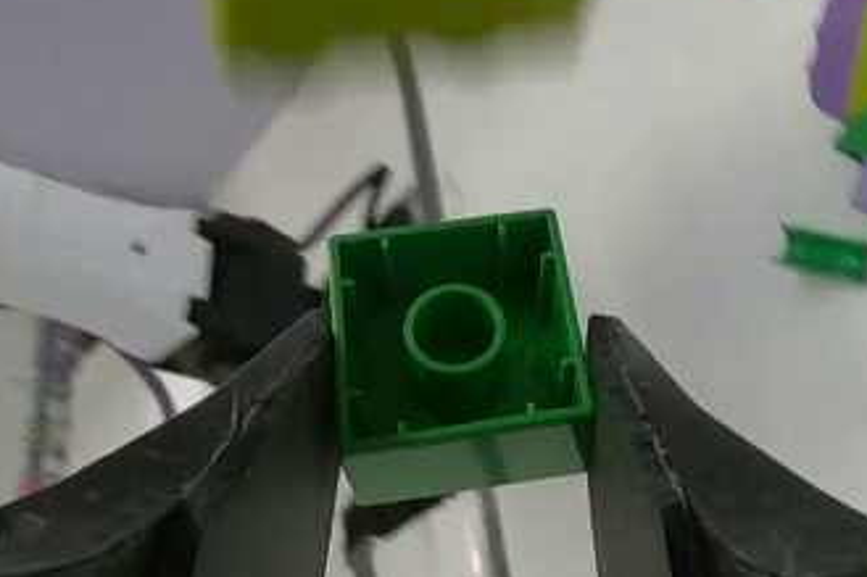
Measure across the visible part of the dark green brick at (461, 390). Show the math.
Real size ≈ 3.7 cm
Edge pixels: (430, 223), (479, 487)
Size in pixels = √((479 - 430)² + (487 - 223)²) = 269 px
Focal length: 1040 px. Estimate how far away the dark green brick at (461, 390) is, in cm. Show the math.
Depth = focal length × real size / size in pixels = 1040 × 3.7 / 269 = 14.3 cm
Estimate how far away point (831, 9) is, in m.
0.402
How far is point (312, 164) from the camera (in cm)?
78.7
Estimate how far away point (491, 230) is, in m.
0.148
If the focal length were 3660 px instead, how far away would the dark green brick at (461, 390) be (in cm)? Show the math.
Depth = focal length × real size / size in pixels = 3660 × 3.7 / 269 = 50.3 cm
